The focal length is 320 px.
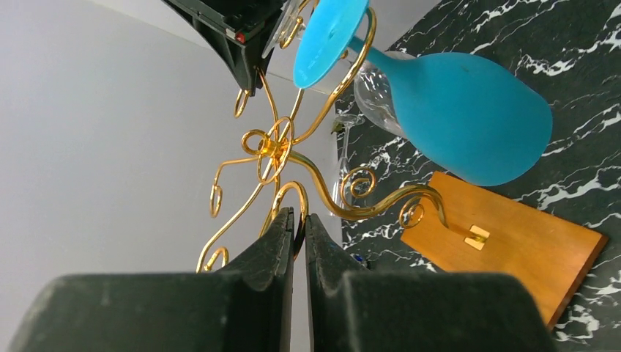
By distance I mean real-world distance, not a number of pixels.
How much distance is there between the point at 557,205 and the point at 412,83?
0.889ft

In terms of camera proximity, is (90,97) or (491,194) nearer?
(491,194)

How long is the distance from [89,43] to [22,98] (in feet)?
0.482

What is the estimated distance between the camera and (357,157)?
0.688m

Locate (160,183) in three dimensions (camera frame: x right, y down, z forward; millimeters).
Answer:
(-245, 8, 538)

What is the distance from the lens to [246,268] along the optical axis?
0.264 feet

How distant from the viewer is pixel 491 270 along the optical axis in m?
0.381

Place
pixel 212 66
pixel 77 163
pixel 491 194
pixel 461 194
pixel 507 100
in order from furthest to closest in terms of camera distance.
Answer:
1. pixel 212 66
2. pixel 77 163
3. pixel 461 194
4. pixel 491 194
5. pixel 507 100

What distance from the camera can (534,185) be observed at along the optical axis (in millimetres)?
377

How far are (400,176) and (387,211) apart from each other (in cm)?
6.8

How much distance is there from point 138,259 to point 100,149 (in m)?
0.188

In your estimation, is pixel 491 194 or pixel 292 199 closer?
pixel 491 194

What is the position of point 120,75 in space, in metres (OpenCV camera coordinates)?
(-0.328, -0.185, 0.559)

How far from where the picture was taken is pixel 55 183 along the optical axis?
0.459 metres

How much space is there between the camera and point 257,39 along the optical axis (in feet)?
0.936

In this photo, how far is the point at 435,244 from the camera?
1.501ft

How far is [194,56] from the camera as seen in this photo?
650 millimetres
